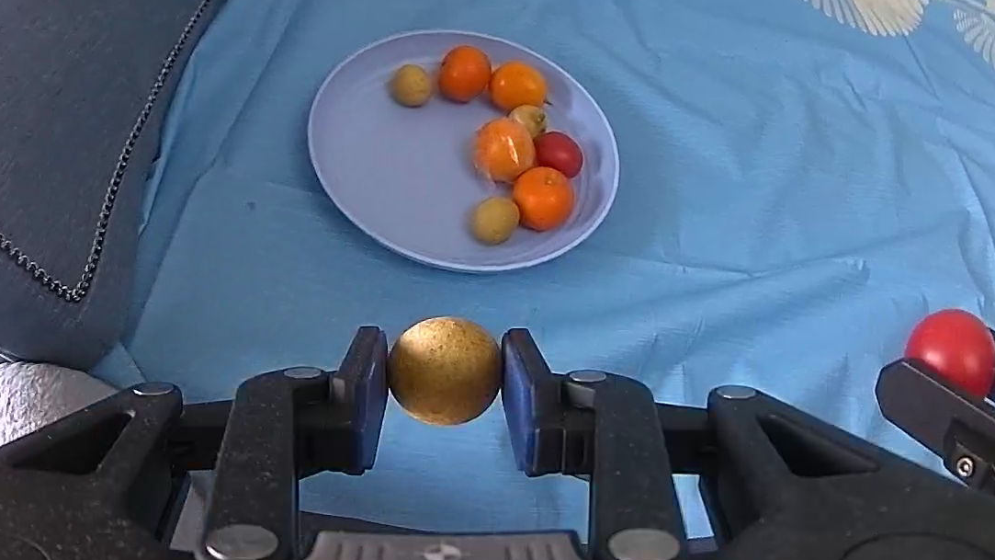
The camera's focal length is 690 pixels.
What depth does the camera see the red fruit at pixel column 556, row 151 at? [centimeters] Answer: 41.6 cm.
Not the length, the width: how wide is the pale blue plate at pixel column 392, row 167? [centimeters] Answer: 19.0 cm.
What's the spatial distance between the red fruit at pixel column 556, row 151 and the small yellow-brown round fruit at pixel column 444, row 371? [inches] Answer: 11.9 in.
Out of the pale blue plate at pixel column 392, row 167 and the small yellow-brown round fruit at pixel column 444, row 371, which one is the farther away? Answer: The pale blue plate.
